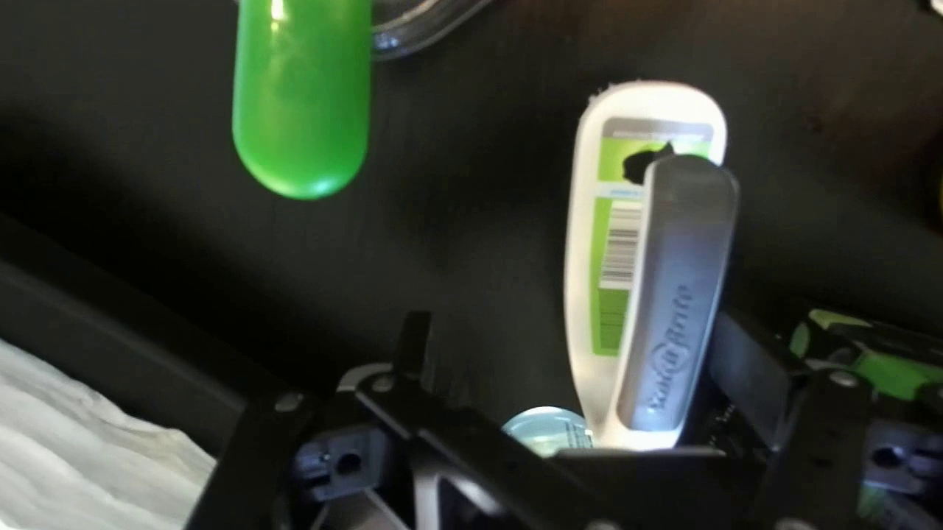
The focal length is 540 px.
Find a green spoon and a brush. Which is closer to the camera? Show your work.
Green spoon: pixel (302, 96), depth ≈ 8.6 cm
Brush: pixel (682, 294), depth ≈ 11.9 cm
Depths: 8.6 < 11.9
Answer: green spoon
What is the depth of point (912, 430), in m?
0.110
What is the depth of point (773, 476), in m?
0.079
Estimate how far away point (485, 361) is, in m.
0.207
